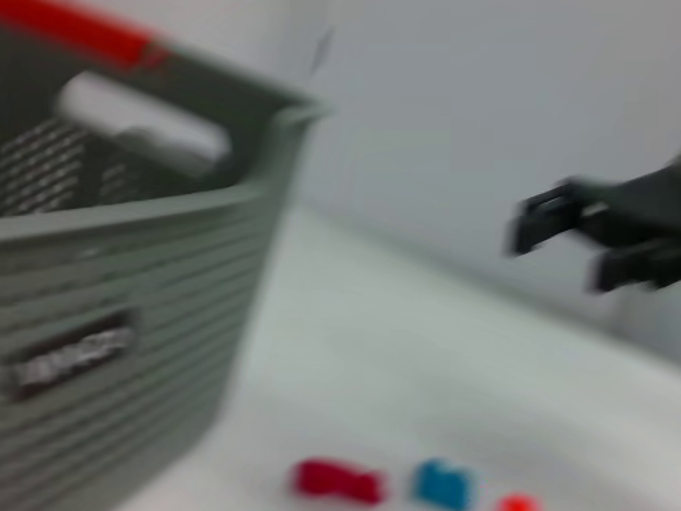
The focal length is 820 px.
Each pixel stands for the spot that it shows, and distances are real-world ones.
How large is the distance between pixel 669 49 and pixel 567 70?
0.10m

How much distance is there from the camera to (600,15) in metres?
0.84

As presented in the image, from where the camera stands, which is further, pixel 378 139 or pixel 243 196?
pixel 378 139

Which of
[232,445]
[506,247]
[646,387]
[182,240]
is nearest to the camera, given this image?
[182,240]

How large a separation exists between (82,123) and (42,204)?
5.7 centimetres

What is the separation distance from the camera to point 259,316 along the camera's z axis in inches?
26.62

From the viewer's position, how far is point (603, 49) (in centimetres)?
84.8

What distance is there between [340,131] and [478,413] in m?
0.43

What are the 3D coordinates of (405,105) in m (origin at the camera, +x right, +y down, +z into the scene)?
(0.072, -0.167, 0.920)

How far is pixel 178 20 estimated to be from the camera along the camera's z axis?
71.0cm

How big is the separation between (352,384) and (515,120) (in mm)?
412

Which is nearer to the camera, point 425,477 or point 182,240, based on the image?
point 182,240

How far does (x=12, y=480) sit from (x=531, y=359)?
578mm

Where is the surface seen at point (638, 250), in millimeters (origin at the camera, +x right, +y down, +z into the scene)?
(155, -3, 427)

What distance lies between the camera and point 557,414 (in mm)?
673

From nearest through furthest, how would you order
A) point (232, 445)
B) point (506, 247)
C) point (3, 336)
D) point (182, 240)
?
1. point (3, 336)
2. point (182, 240)
3. point (232, 445)
4. point (506, 247)

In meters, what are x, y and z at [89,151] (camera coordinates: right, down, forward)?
(-0.147, -0.061, 0.491)

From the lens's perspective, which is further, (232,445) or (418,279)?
(418,279)

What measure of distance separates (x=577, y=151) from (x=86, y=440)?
0.67m

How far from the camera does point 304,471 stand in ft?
1.46

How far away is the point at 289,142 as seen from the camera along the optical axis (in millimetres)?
394

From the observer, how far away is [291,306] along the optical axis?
72.0 centimetres

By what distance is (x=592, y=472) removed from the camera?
58.7cm
